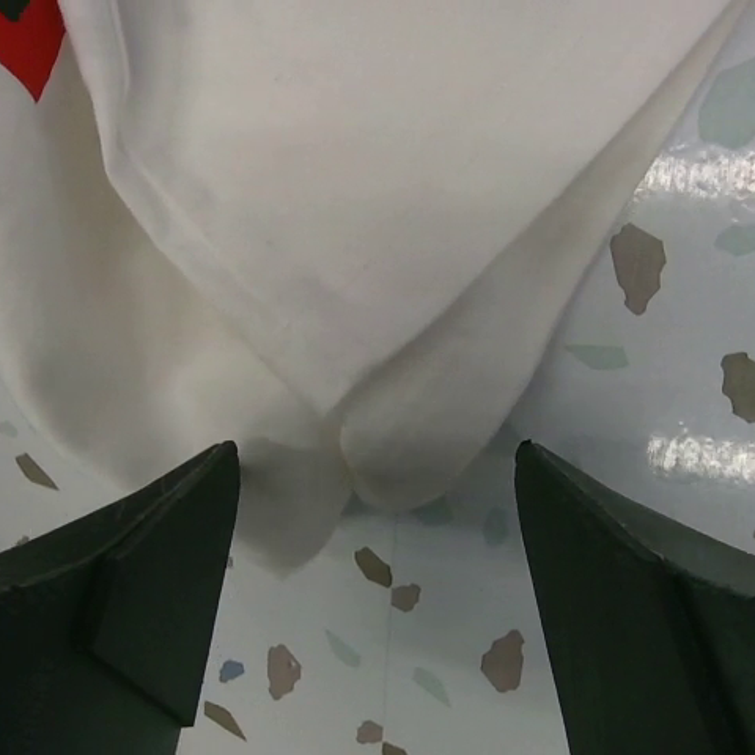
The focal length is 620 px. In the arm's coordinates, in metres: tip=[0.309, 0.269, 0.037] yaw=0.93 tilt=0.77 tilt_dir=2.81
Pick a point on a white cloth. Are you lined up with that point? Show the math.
White cloth: at (381, 189)
Where the gripper would land if it went straight down: (387, 451)
Offset right in the picture ≈ -0.001 m
Offset up in the picture ≈ 0.064 m
Picture right, in the arm's axes = (cos(yaw), sin(yaw)) = (cos(0.93), sin(0.93)) = (0.598, 0.802)
Picture up, in the arm's axes = (-sin(yaw), cos(yaw)) = (-0.802, 0.598)
Move = offset right × picture right + offset up × picture up = -0.001 × (0.598, 0.802) + 0.064 × (-0.802, 0.598) = (-0.052, 0.037) m
New position = tip + move = (0.309, 0.269) + (-0.052, 0.037) = (0.257, 0.306) m
Length of the move = √((-0.052)² + 0.037²) = 0.064 m
Lined up (within 0.02 m)? 0.064 ≥ 0.02, so no
